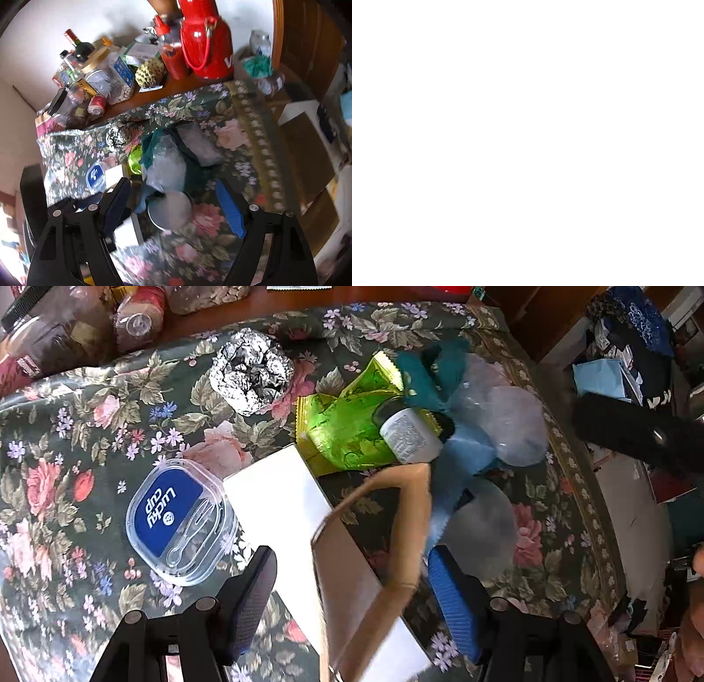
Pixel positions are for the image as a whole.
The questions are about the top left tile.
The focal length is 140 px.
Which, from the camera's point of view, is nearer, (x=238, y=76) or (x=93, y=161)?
(x=238, y=76)

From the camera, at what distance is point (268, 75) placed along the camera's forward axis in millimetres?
394

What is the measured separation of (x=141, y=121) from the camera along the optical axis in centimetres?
29.6

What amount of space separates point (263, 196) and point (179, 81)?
0.309m

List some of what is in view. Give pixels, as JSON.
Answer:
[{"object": "white wall", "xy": [66, 17]}]

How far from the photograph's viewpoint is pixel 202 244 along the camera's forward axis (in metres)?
0.163

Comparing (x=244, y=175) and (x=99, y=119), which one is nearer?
(x=244, y=175)

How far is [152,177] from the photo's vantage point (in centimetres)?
15.6

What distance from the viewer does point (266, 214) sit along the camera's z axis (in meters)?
0.062

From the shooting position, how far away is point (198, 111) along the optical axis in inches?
9.97

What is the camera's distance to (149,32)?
0.367 meters

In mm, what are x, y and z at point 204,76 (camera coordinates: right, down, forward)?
(69, -147, 256)

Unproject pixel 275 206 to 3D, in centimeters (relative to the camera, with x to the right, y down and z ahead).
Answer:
(15.7, 9.3, 14.5)

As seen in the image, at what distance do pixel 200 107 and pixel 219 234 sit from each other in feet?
0.745

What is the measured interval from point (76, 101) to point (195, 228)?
45.3cm

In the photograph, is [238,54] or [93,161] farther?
[238,54]

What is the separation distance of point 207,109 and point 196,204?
0.572ft

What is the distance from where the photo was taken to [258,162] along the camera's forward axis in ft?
0.600
